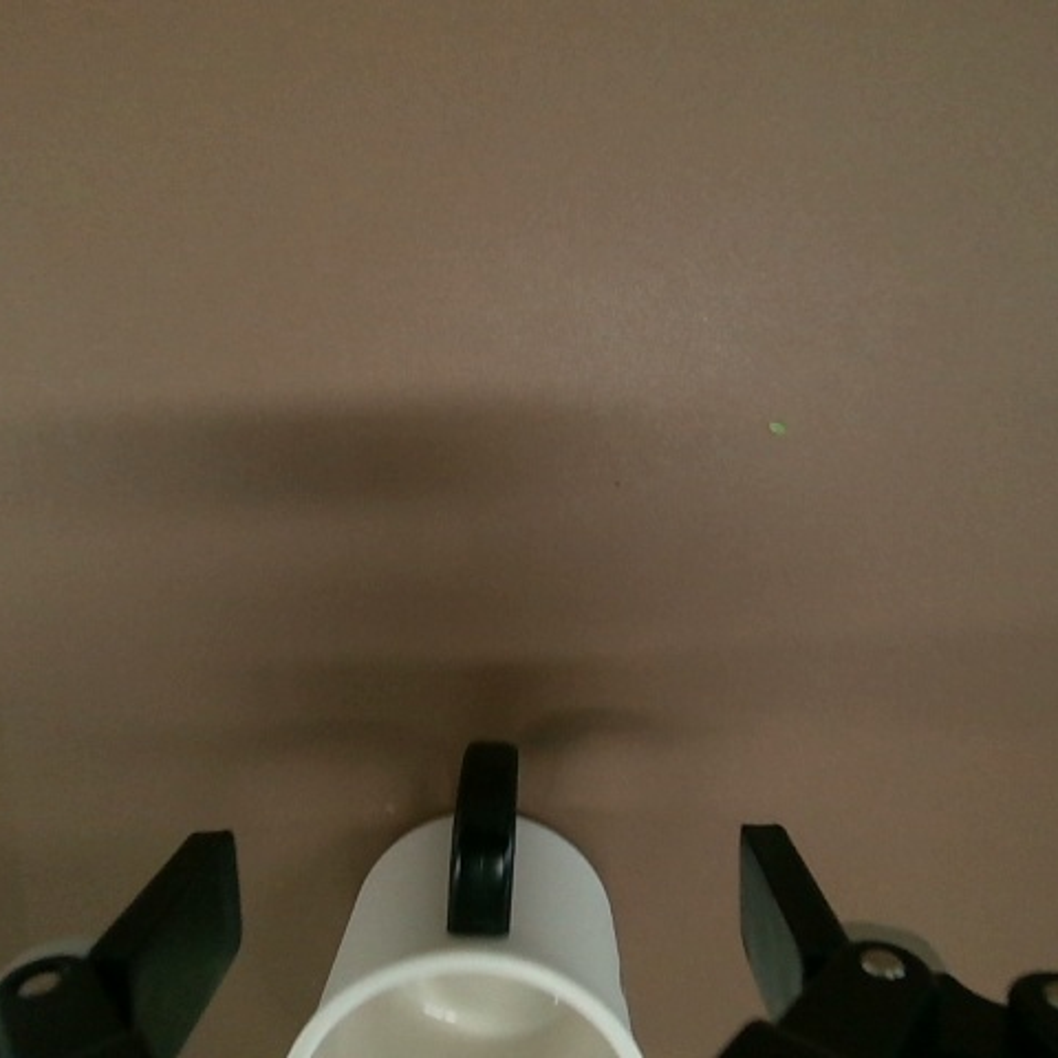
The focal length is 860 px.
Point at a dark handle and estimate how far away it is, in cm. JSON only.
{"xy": [483, 825], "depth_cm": 22.8}
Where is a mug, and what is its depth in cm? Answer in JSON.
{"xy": [479, 948], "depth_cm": 21.4}
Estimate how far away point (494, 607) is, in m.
0.275
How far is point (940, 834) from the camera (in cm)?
28.8
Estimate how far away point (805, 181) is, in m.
0.254
